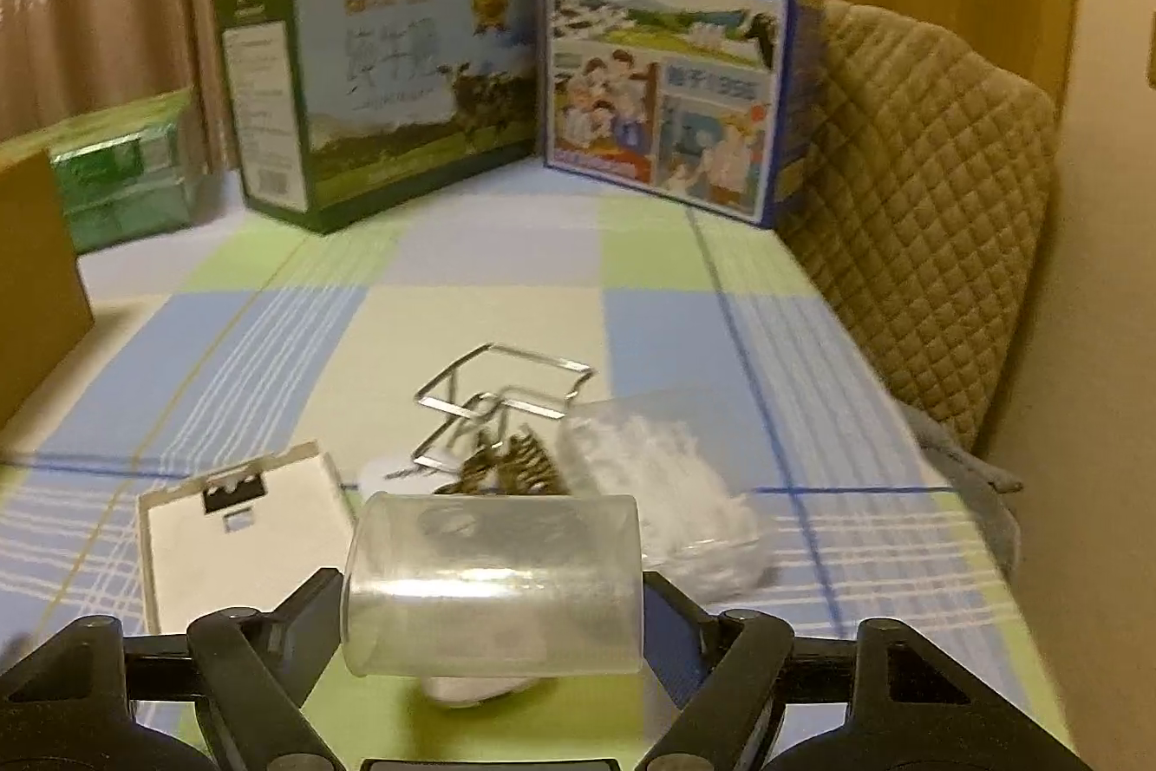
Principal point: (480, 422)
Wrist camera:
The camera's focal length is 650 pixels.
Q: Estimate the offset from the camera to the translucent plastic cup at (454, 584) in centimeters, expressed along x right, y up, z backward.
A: (-0.7, -3.2, -13.1)
